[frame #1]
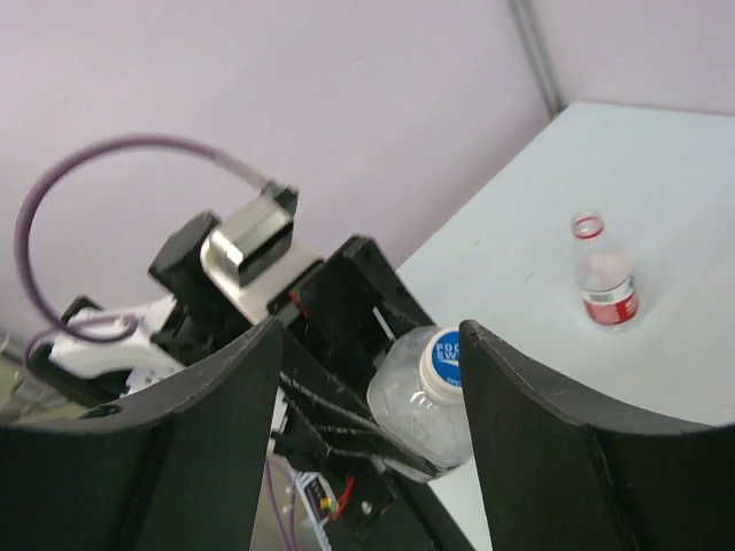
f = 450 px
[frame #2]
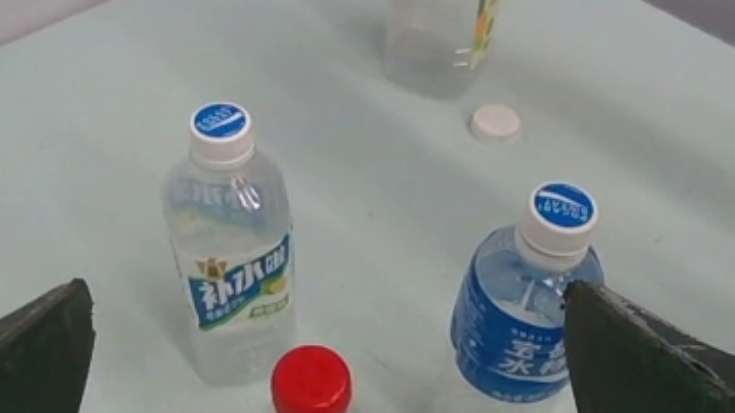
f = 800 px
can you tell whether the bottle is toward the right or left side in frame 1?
right

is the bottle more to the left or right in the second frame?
right

